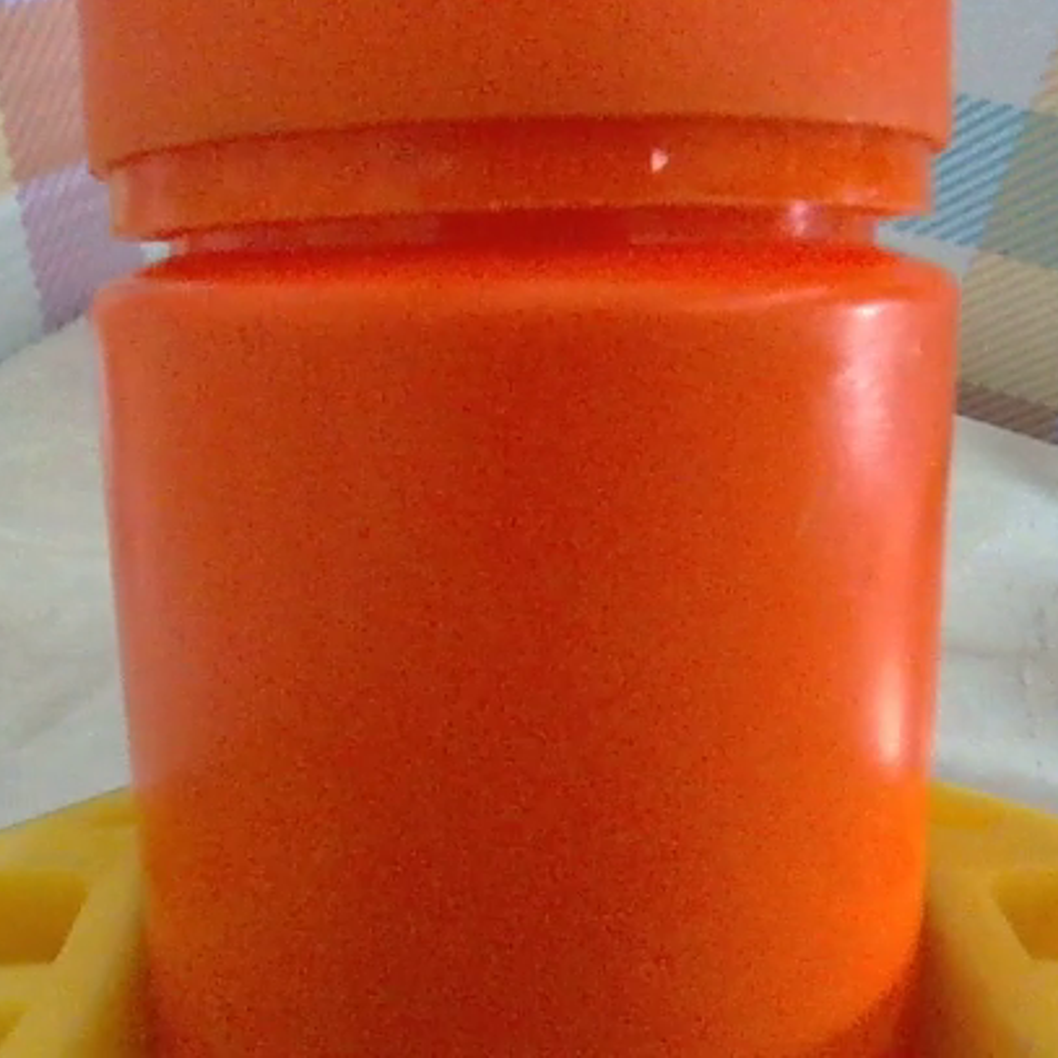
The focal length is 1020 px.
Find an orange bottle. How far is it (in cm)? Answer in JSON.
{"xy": [531, 375], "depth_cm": 4.8}
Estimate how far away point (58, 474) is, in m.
0.47
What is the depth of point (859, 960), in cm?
6.0
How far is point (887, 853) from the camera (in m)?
0.06
